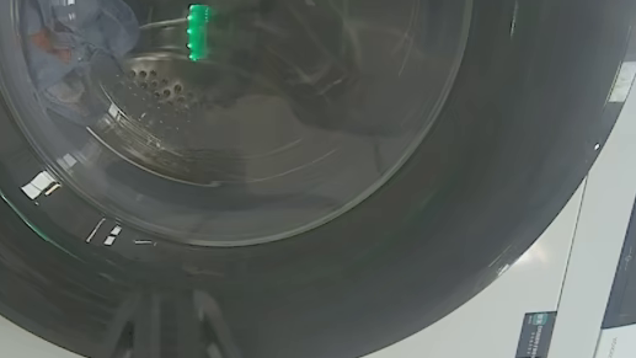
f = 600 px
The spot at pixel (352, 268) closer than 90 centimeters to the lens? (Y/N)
Y
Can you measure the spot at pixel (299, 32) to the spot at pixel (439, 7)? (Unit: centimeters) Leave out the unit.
9.0
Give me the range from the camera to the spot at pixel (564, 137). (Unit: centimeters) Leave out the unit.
40.1
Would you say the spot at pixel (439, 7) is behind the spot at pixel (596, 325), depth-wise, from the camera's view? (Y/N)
N
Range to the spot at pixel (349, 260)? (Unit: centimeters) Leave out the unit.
42.7
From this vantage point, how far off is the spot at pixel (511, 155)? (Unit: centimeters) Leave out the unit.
41.2
